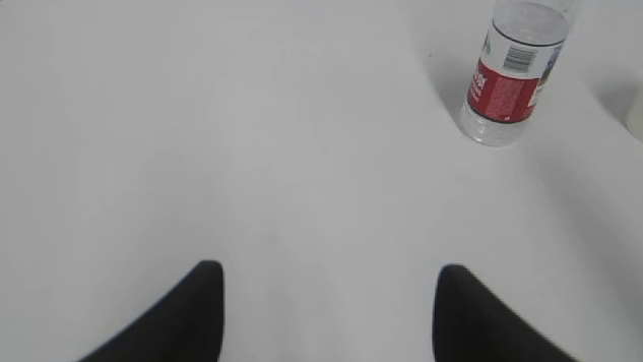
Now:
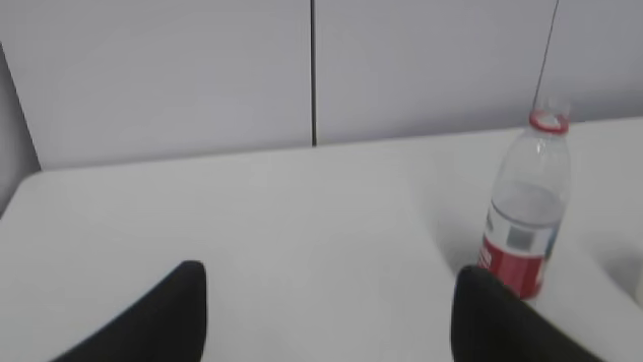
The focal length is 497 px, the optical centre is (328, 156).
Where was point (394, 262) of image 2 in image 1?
[383, 96]
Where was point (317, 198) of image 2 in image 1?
[303, 33]
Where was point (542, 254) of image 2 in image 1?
[540, 75]
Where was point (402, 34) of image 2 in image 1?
out of view
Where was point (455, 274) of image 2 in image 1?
[446, 106]
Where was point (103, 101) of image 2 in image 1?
out of view
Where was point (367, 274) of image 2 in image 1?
[355, 107]
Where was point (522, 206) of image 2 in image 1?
[525, 23]
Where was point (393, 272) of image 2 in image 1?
[382, 105]
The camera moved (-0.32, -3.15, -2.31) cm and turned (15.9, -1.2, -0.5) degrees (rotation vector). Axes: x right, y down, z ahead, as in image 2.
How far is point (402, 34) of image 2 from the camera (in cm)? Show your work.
Match in image 1: out of view, so can't triangulate
Depth ≈ 66.8 cm
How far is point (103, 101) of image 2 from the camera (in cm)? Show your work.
Match in image 1: out of view, so can't triangulate
Depth ≈ 64.2 cm
